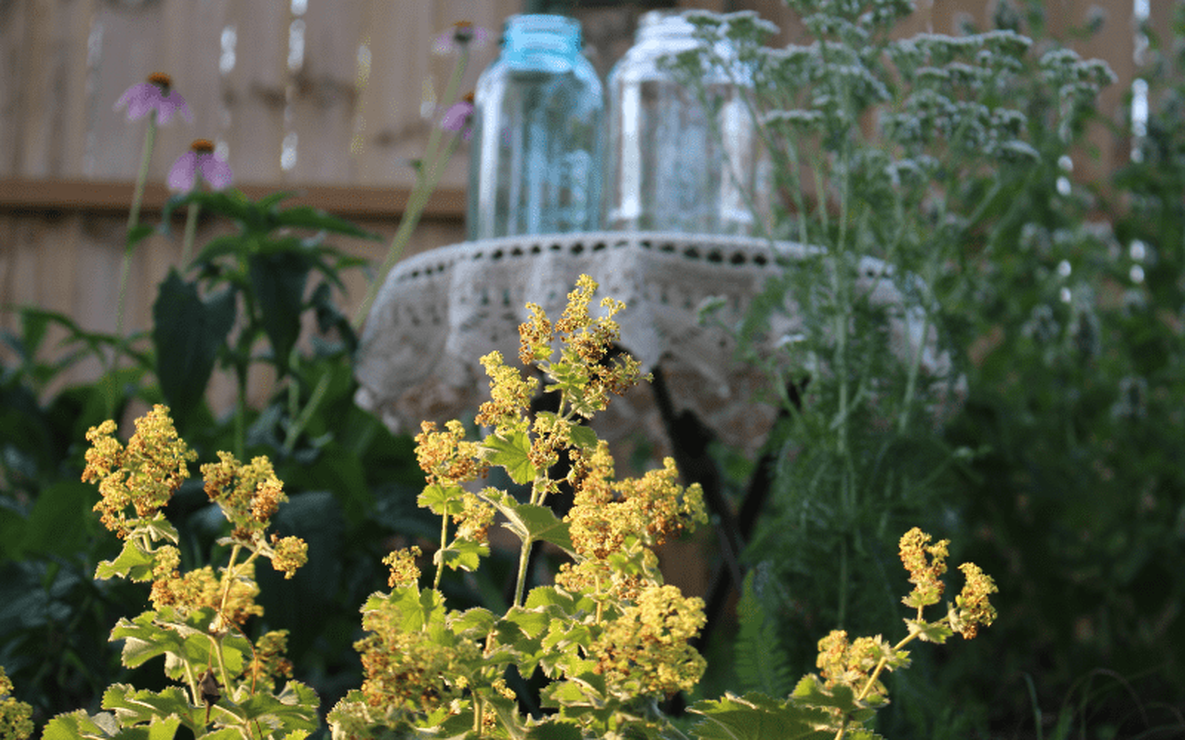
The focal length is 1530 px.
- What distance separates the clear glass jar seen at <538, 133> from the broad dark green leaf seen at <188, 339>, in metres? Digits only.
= 0.39
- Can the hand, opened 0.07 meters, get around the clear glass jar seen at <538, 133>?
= no
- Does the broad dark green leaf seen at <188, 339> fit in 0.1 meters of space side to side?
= yes
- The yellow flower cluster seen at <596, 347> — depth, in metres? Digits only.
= 0.80
